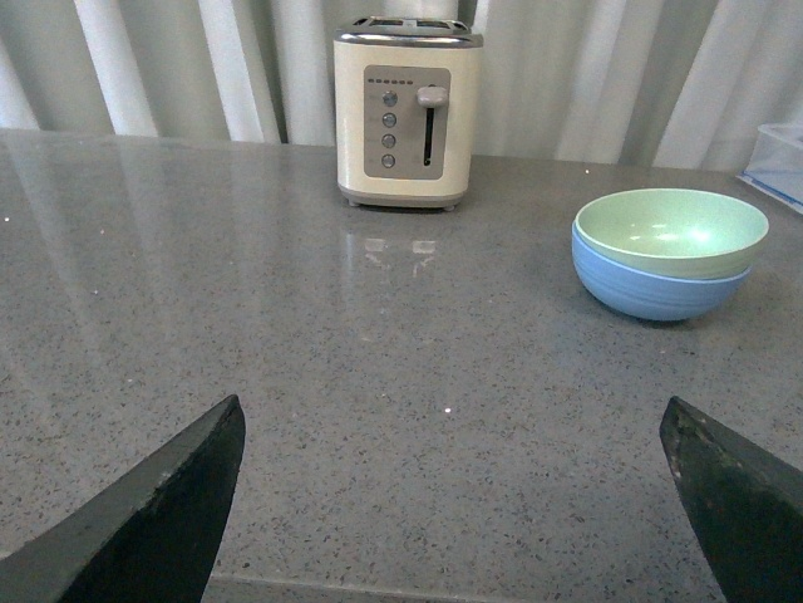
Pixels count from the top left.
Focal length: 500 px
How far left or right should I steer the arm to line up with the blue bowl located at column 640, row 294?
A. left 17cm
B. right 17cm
B
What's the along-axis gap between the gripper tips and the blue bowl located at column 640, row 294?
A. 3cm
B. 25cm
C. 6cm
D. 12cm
B
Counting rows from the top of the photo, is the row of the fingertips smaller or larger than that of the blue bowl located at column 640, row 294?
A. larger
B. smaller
A
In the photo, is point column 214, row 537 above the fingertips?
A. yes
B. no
B
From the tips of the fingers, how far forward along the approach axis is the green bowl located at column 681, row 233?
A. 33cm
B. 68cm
A
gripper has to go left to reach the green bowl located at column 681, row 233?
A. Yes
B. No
B
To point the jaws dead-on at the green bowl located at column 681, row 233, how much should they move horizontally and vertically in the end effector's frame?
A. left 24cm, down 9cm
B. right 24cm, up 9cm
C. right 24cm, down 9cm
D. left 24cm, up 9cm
C
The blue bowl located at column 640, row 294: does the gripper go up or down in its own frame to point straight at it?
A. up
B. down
B
